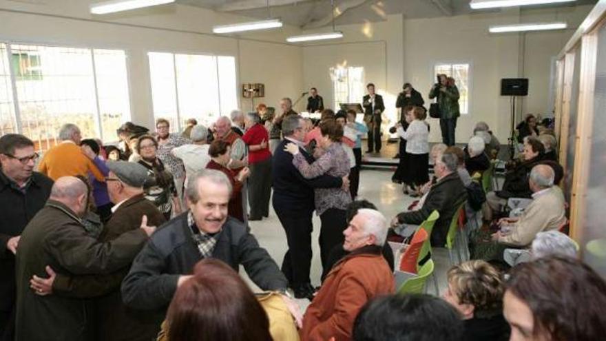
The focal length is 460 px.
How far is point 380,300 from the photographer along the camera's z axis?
116cm

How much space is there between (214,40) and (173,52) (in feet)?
4.39

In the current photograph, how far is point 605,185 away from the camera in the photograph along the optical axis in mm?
2895

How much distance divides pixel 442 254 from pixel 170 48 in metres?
7.20

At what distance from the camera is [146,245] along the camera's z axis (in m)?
1.87

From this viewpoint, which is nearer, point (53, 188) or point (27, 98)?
point (53, 188)

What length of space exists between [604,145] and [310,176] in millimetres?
2032

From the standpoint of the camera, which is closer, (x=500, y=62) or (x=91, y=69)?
(x=91, y=69)

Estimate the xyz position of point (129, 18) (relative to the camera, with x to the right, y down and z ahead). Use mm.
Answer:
(-3259, -2839, 8703)

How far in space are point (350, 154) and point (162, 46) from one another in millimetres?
5605

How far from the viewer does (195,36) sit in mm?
10352

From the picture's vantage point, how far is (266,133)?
20.7ft

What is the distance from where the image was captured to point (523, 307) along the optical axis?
46.3 inches

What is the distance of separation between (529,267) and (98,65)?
8604 mm

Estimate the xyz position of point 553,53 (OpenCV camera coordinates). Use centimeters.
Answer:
(646, -302, 1199)

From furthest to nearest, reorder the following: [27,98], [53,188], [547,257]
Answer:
[27,98] > [53,188] > [547,257]

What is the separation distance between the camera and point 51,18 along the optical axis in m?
7.39

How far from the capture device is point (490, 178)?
6.29m

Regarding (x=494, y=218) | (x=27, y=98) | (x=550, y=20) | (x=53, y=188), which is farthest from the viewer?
(x=550, y=20)

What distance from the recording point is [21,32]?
22.8 feet

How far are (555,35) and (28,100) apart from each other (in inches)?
471

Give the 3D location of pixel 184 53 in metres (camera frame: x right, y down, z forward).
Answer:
(-2.59, -2.55, 10.12)

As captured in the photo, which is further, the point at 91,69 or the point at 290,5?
the point at 290,5
